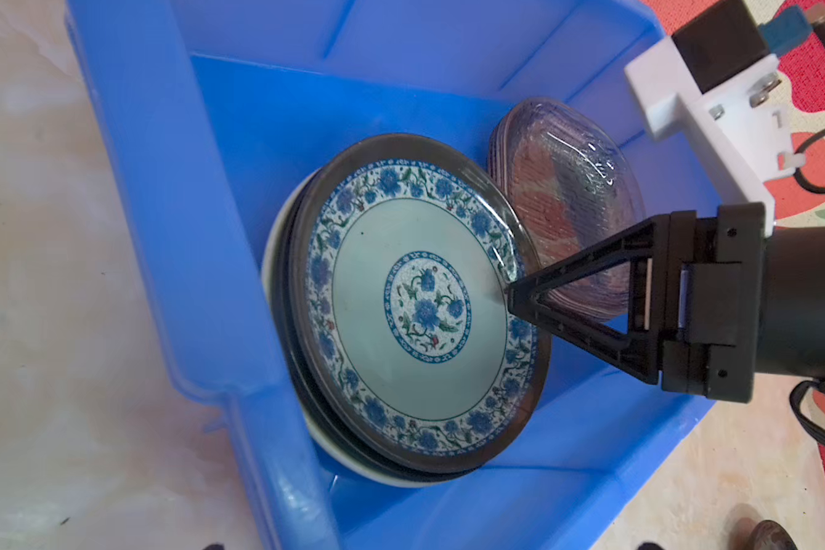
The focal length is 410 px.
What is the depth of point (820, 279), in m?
0.149
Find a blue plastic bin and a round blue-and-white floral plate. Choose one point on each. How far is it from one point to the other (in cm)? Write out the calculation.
Blue plastic bin: pixel (246, 68), depth ≈ 20.4 cm
Round blue-and-white floral plate: pixel (410, 246), depth ≈ 20.4 cm
Difference across the image ≈ 11.5 cm
Depth difference = 20.4 - 20.4 = 0.0 cm
Total distance = √(difference across the image² + depth difference²) = √(11.5² + 0.0²) = 11.5 cm
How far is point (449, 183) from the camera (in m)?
0.219
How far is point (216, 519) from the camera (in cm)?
15.6
